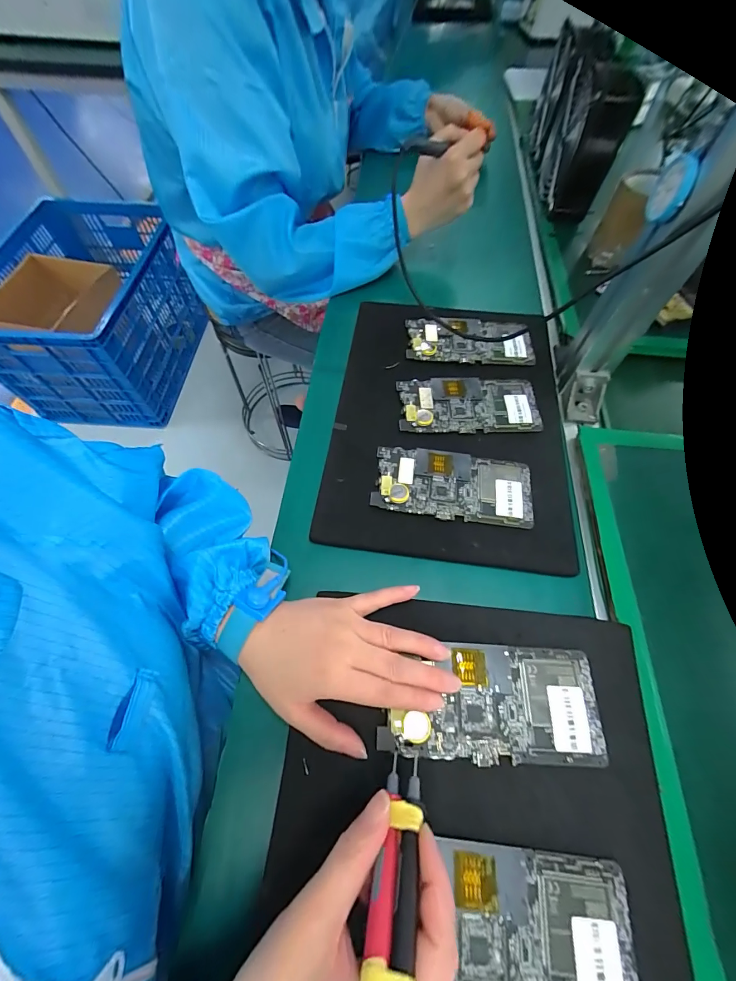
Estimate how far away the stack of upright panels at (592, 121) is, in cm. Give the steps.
Edges: (612, 31), (549, 218)
Physical size ≈ 30.2 cm
Size in pixels = √((612 − 549)² + (218 − 31)²) = 197 px
Focal length ≈ 370 px
Distance from the camera = focal length × physical size / size in pixels = 370 × 30.2 / 197 = 56.7 cm
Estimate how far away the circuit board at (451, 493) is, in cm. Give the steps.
Edges: (377, 477), (532, 497)
Physical size ≈ 15.5 cm
Size in pixels = √((532 − 377)² + (497 − 477)²) = 156 px
Distance from the camera = focal length × physical size / size in pixels = 370 × 15.5 / 156 = 36.8 cm
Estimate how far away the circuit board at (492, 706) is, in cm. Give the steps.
Edges: (377, 732), (603, 732)
Physical size ≈ 16.2 cm
Size in pixels = 603 − 377 = 226 px
Distance from the camera = focal length × physical size / size in pixels = 370 × 16.2 / 226 = 26.5 cm
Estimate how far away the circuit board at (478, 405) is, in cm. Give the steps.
Edges: (401, 407), (536, 404)
Physical size ≈ 15.3 cm
Size in pixels = √((536 − 401)² + (407 − 404)²) = 135 px
Distance from the camera = focal length × physical size / size in pixels = 370 × 15.3 / 135 = 41.9 cm
